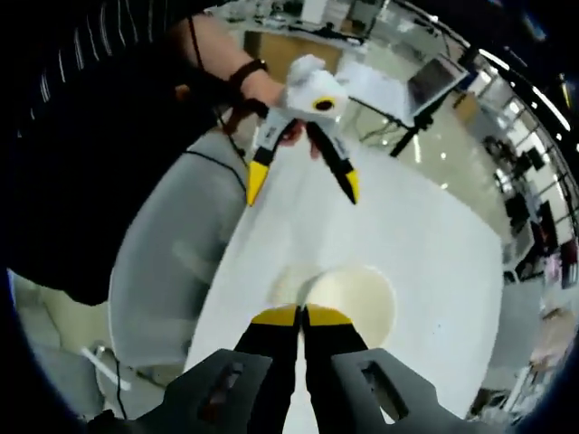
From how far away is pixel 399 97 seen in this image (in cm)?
47.2

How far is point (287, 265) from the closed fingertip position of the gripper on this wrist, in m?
0.250

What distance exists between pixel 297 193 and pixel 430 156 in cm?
253.1

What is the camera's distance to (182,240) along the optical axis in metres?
0.287

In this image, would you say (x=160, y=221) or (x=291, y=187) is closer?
(x=160, y=221)

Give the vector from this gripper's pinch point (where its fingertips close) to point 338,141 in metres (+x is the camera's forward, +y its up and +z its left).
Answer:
(0.130, 0.170, -0.046)

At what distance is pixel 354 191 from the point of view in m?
0.264

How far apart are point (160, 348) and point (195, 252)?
20.5 centimetres

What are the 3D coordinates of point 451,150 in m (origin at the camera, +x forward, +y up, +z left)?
(2.323, 1.183, -2.572)

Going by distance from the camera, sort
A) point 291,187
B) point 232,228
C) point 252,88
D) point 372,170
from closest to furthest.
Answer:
1. point 252,88
2. point 232,228
3. point 291,187
4. point 372,170

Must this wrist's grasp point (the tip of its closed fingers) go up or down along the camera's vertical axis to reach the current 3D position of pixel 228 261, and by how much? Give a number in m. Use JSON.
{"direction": "down", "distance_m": 0.025}

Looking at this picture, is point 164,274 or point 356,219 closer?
point 164,274

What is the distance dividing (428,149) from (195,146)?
283.3 cm

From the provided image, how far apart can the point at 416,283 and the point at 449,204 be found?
36.1 cm

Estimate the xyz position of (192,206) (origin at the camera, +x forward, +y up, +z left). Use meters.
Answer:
(0.290, 0.024, 0.182)

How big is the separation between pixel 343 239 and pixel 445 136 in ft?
11.639

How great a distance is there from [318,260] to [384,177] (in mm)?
320

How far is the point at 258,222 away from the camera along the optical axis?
1.291ft

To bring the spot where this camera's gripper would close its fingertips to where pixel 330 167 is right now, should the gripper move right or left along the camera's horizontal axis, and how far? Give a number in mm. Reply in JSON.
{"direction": "right", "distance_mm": 35}

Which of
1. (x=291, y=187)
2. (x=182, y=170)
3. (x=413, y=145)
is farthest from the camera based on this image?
(x=413, y=145)

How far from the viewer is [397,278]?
0.407 meters

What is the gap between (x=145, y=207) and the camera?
0.700 feet

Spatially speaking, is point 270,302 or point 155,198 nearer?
point 155,198

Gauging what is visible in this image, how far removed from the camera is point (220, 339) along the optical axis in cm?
29.2

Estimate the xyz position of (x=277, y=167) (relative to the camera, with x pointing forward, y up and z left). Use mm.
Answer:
(454, 129, 53)

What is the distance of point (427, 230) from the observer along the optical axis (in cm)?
48.2

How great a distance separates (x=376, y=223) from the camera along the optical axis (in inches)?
17.71
